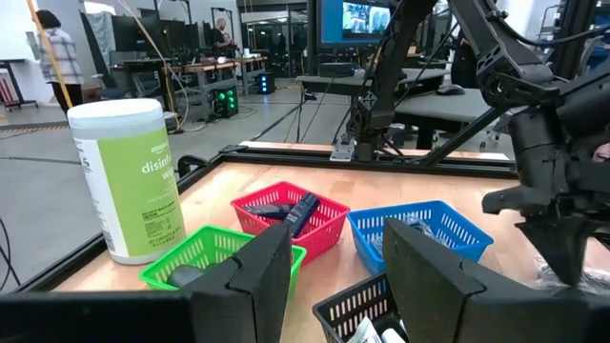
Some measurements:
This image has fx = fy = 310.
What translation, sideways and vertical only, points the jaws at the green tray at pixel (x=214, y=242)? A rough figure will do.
left: 14 cm, down: 18 cm
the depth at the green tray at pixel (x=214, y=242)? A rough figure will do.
43 cm
